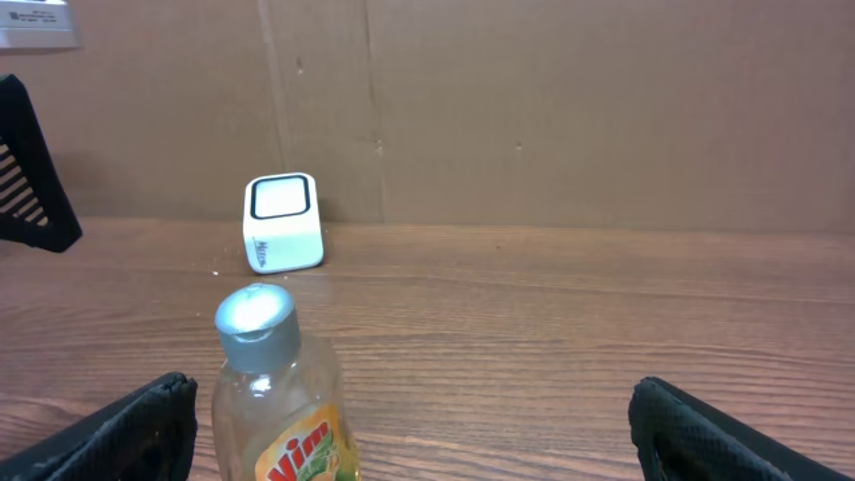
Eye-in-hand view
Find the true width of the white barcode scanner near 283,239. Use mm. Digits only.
86

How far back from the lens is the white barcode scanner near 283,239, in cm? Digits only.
51.0

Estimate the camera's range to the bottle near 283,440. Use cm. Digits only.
17.9

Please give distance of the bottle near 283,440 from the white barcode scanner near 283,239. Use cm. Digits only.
35.8

